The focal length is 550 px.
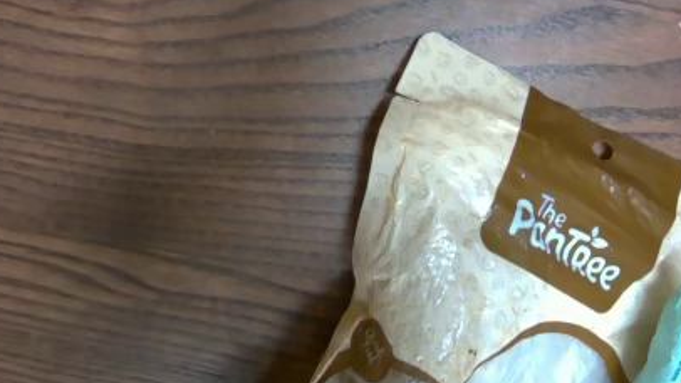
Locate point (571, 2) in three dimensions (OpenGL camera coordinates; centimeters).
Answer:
(8.2, 6.7, -20.2)

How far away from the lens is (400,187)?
0.18 meters

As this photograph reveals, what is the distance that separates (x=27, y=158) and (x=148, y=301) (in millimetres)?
70

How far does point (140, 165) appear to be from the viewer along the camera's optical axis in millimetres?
204

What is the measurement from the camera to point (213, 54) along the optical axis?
0.658 feet

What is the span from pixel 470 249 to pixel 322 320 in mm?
68

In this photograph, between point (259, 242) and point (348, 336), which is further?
point (259, 242)

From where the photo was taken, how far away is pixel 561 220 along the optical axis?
0.19 metres

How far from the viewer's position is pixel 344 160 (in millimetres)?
205

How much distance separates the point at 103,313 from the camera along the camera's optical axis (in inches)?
8.26

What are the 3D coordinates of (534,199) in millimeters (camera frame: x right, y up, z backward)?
(65, -3, -184)

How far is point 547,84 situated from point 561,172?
0.120 ft

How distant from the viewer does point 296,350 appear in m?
0.21

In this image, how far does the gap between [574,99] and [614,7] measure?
0.04 meters

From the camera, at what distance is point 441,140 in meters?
0.18

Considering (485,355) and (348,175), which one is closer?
(485,355)

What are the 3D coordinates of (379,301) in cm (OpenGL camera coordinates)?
(1.3, -3.6, -17.7)

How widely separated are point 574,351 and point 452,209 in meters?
0.07

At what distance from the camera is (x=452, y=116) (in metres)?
0.19

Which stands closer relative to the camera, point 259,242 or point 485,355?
point 485,355

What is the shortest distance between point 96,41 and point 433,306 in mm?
152
